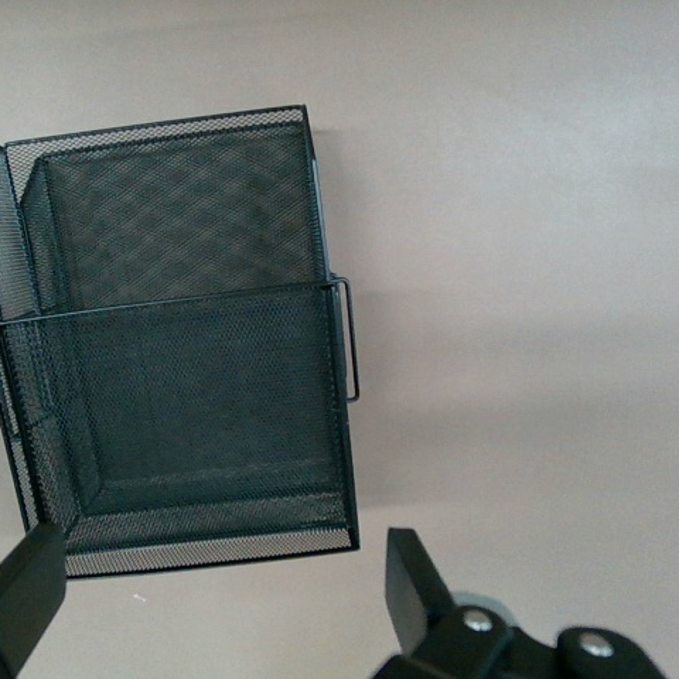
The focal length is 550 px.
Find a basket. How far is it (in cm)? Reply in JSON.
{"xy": [164, 347], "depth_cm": 52.2}
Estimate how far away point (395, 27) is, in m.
0.473
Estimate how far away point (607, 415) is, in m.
0.529
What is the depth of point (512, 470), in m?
0.541
